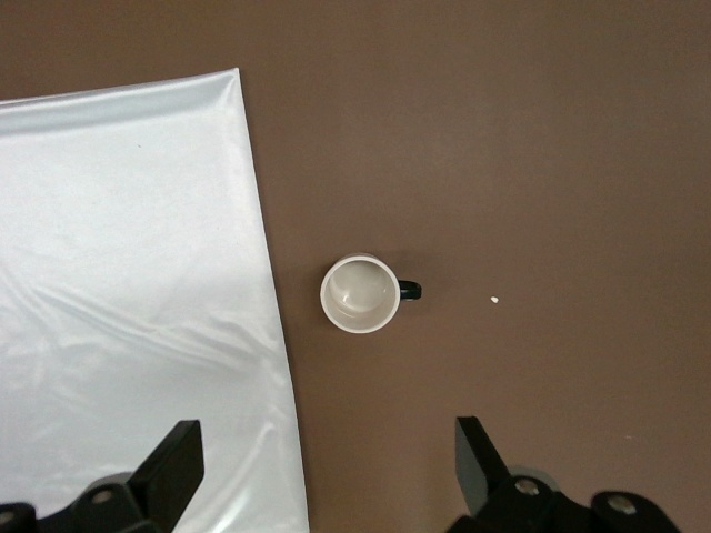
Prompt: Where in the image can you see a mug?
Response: (361, 293)

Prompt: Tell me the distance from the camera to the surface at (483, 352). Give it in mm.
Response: 613 millimetres

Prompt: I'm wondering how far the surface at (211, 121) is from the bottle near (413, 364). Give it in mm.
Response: not in this picture

